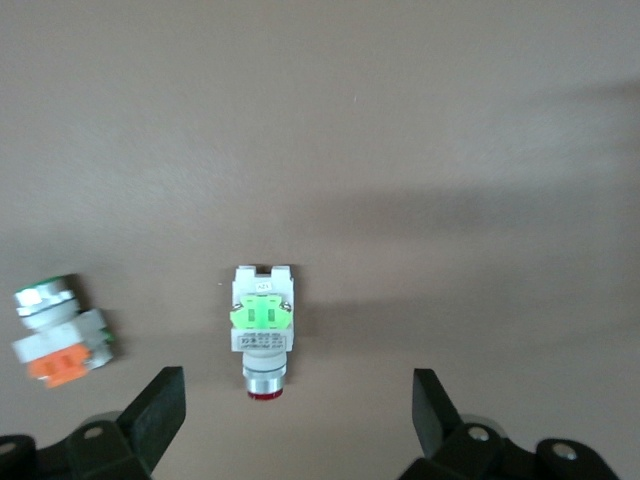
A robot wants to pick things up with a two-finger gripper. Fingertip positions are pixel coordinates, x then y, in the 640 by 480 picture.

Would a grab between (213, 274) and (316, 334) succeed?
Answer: Yes

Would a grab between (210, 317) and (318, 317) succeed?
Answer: Yes

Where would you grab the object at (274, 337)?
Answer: [[220, 328], [309, 327]]

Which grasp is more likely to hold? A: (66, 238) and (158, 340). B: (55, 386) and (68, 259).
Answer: B

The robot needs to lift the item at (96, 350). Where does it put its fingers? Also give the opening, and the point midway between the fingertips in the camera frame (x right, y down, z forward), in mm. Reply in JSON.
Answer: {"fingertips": [[24, 272], [117, 373]], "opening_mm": 86, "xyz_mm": [-162, 51, 248]}

